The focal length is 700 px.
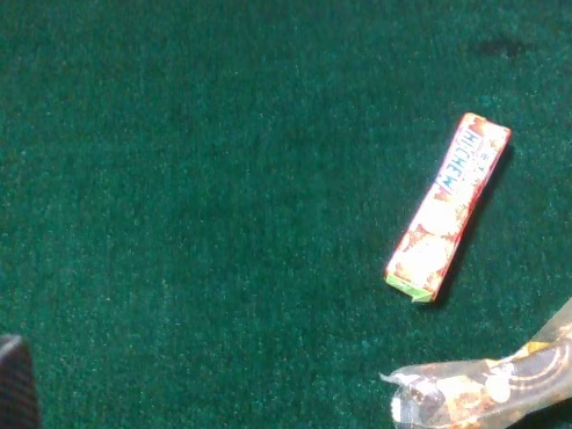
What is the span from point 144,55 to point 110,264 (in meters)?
0.163

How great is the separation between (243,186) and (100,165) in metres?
0.091

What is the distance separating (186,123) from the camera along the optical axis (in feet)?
1.515

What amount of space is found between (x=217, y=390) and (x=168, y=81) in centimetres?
21.7

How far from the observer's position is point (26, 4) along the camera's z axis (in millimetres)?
520

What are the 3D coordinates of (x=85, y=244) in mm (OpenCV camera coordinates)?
(-117, 17, 417)

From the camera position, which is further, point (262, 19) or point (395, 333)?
point (262, 19)

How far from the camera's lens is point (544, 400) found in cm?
33.4

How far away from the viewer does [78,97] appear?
1.554 ft

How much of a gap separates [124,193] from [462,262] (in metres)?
0.206

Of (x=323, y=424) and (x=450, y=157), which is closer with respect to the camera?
(x=323, y=424)

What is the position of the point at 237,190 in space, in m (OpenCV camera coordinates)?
(-0.030, -0.015, 0.434)

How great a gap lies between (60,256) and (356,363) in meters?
0.180

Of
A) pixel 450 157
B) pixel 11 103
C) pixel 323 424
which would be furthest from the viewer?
pixel 11 103

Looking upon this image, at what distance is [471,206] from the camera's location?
1.337 ft

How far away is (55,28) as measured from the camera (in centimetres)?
50.7

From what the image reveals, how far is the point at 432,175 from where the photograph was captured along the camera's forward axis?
43.8 cm

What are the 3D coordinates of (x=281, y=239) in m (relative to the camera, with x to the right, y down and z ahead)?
(-0.003, 0.015, 0.416)

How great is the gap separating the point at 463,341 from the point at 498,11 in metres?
0.259

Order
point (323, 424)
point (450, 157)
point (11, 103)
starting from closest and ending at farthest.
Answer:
point (323, 424)
point (450, 157)
point (11, 103)

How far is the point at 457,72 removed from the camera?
48.2 centimetres

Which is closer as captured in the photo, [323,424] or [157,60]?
[323,424]

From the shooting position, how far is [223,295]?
1.306 feet
